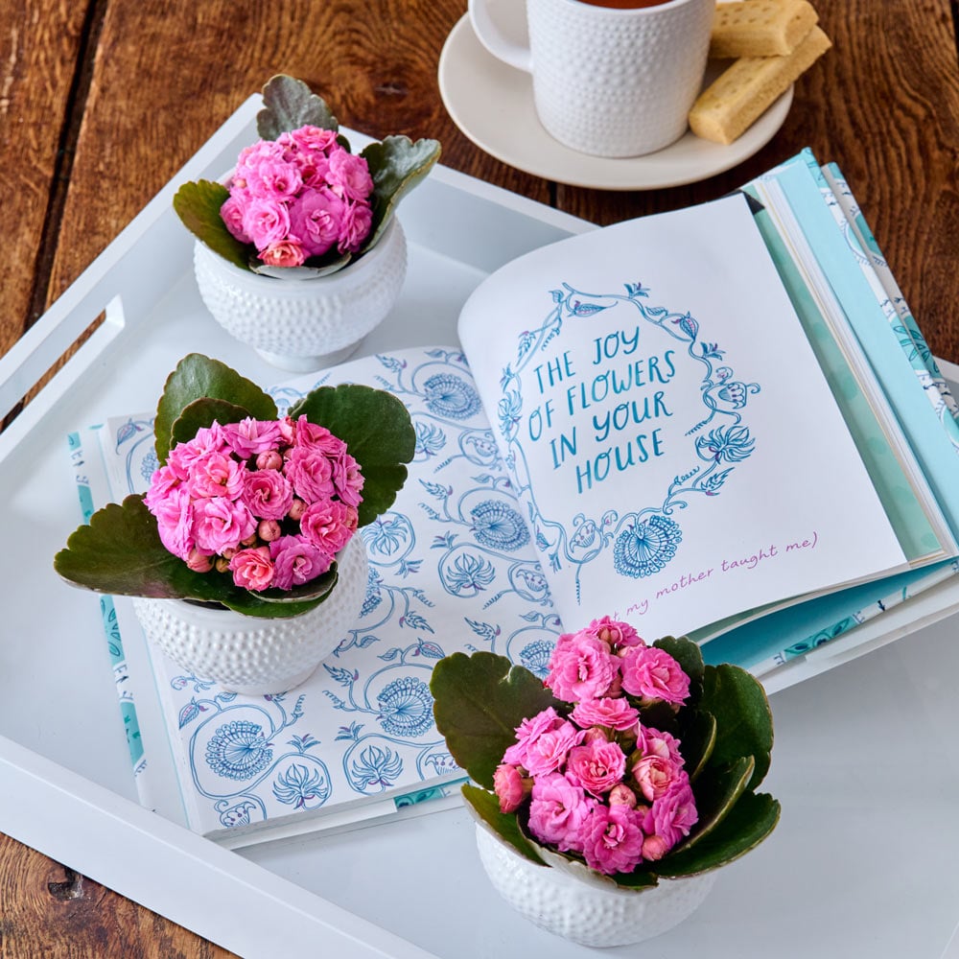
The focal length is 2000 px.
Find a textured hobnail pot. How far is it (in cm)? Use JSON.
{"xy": [586, 898], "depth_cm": 64.0}
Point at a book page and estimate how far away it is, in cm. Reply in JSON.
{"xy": [670, 426], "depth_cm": 75.2}
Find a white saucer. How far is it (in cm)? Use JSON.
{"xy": [537, 153], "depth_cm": 91.7}
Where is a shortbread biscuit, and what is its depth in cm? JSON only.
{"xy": [751, 89], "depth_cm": 90.9}
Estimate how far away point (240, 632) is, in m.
0.683
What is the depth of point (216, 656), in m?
0.688
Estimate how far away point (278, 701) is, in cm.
73.0
